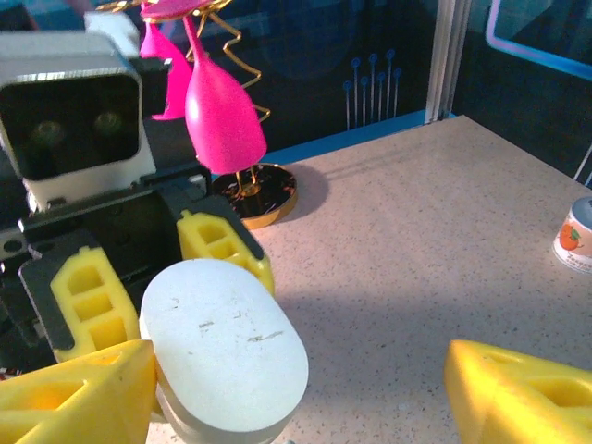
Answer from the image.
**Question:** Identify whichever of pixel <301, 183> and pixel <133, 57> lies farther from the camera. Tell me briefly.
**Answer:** Pixel <301, 183> lies farther out.

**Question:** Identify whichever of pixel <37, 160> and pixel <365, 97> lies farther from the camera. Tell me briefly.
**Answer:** Pixel <365, 97> lies farther out.

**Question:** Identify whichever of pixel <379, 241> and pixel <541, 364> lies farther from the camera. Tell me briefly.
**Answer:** Pixel <379, 241> lies farther out.

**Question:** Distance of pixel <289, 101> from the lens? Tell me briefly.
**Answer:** The depth is 0.68 meters.

